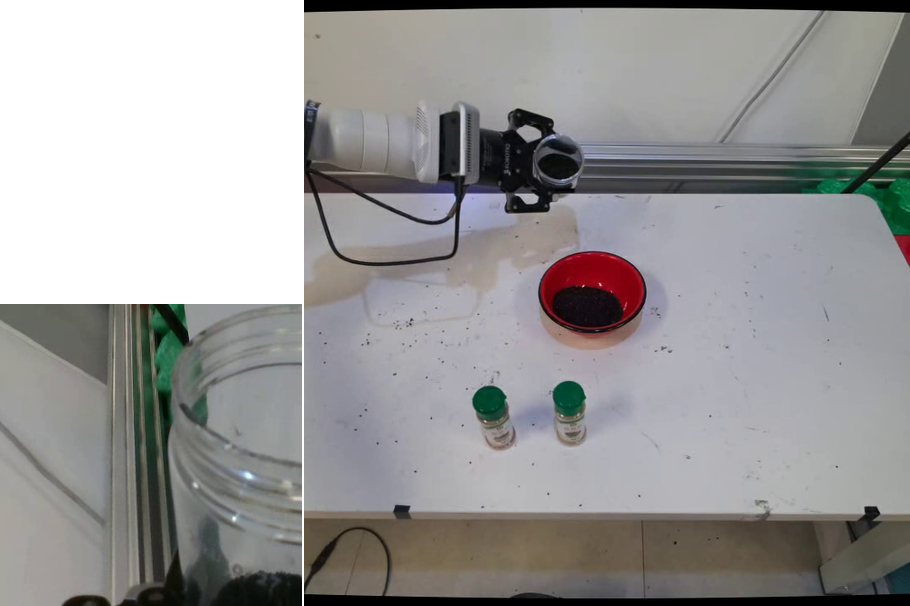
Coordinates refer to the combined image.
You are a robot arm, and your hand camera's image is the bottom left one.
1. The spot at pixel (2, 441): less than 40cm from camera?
No.
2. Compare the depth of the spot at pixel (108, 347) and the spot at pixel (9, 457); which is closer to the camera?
The spot at pixel (9, 457).
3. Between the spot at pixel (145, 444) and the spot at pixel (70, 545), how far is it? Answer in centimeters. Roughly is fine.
Around 16cm.
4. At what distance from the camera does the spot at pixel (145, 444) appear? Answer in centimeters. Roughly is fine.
Around 70cm.
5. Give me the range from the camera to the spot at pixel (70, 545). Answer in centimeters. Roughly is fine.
Around 63cm.
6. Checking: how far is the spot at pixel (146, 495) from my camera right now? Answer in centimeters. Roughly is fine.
Around 64cm.
